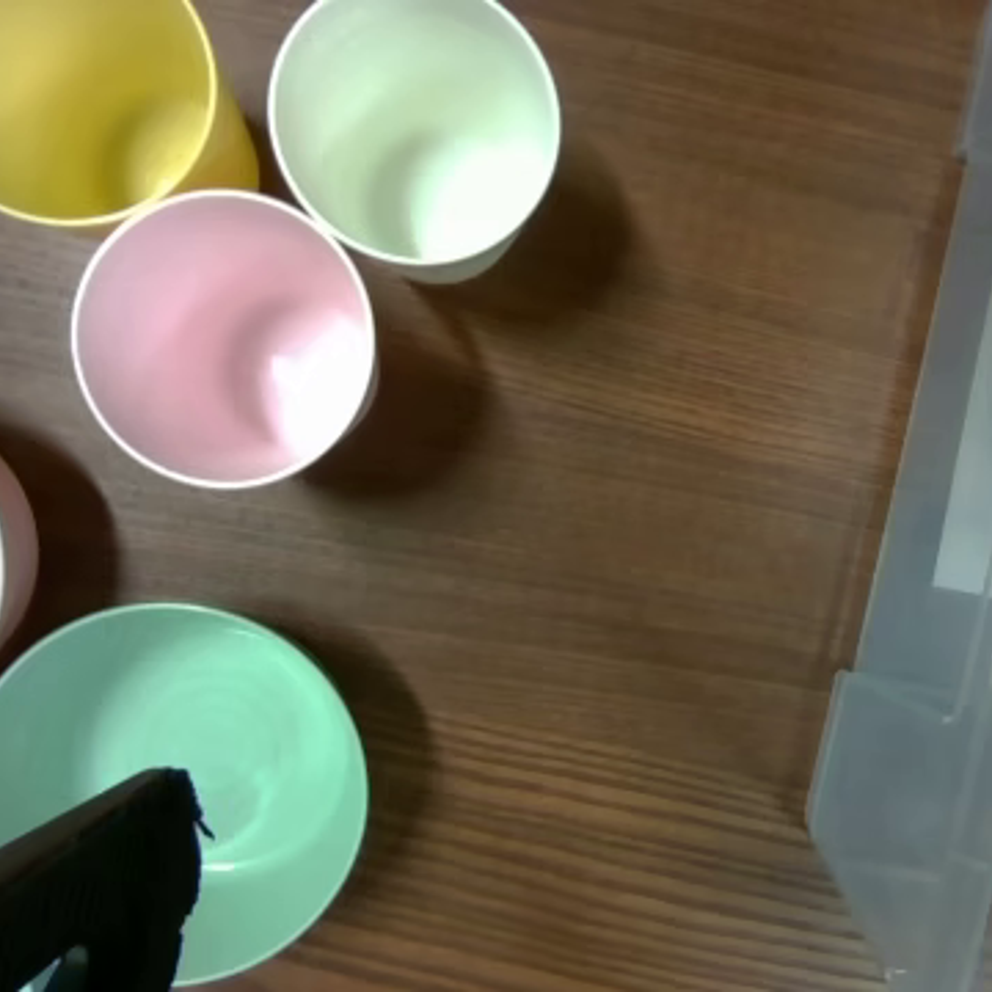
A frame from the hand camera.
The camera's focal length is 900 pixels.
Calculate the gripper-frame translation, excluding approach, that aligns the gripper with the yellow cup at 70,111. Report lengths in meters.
left: 0.176 meters / up: 0.059 meters
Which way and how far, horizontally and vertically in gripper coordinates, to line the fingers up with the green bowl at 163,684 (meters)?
left: 0.163 meters / down: 0.123 meters
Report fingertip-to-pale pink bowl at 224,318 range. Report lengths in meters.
approximately 0.262 meters
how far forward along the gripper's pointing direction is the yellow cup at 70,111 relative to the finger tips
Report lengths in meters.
approximately 0.231 meters
